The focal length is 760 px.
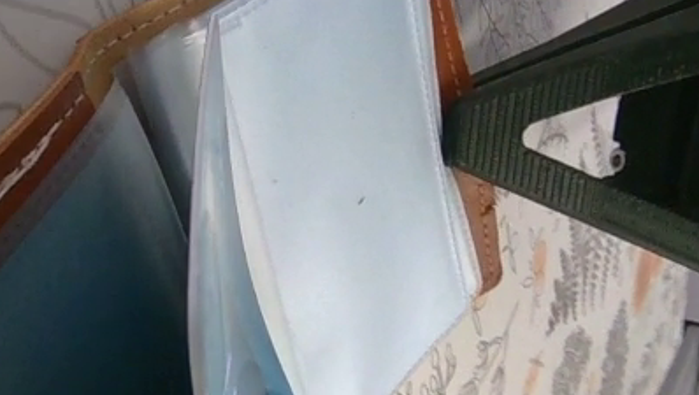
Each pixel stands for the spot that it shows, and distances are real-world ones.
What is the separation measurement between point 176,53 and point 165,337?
4.0 cm

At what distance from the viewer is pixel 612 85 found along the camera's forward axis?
0.169m

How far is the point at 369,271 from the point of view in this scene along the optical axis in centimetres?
14.9

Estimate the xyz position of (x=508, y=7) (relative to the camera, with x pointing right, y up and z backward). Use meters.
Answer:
(0.043, 0.053, -0.227)

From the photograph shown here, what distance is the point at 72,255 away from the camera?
0.296 feet

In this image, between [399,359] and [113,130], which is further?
[399,359]

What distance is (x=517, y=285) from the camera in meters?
0.264

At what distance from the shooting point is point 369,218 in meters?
0.146

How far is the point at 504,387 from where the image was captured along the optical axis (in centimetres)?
26.7

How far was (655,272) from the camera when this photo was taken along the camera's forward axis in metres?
0.485

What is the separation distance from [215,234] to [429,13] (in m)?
0.069

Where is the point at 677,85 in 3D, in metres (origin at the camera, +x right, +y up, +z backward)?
(0.074, 0.026, -0.194)

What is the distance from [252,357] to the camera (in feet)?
0.395

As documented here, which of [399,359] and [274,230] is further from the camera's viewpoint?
[399,359]

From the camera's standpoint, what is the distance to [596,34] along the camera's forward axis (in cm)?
18.0

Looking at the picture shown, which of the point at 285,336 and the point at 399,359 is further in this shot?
the point at 399,359

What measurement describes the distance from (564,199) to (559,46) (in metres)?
0.034

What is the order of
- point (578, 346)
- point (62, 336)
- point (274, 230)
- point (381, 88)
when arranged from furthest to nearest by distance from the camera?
point (578, 346)
point (381, 88)
point (274, 230)
point (62, 336)

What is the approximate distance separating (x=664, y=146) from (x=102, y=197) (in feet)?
0.488

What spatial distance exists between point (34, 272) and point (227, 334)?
3.6 centimetres

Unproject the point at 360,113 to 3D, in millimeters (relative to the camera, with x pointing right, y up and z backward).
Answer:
(1, 15, -140)

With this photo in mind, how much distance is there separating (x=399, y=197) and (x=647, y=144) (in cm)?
7.9

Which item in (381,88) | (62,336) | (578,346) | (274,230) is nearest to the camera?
(62,336)
